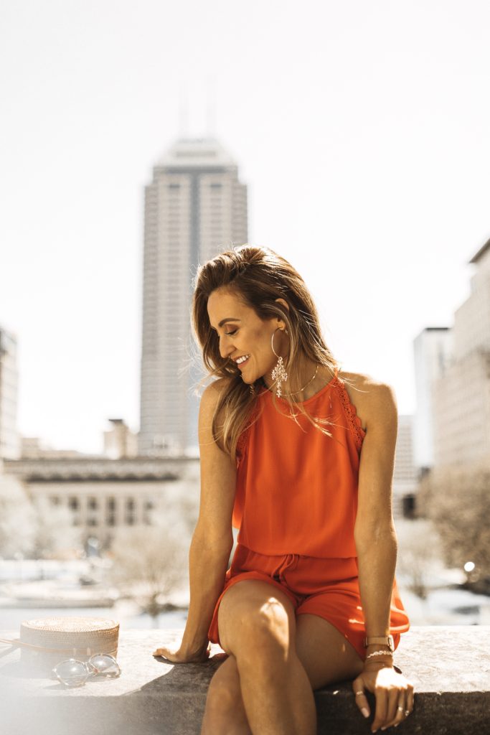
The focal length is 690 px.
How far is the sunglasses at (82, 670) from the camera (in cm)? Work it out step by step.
Edge pixels: (53, 676), (118, 664)
True size ~ 13.0 cm
Apparent size = sqrt((118 - 53)**2 + (676 - 664)**2) = 66 px
Distance from the camera = focal length * true size / apparent size = 690 * 13.0 / 66 = 135.9 cm
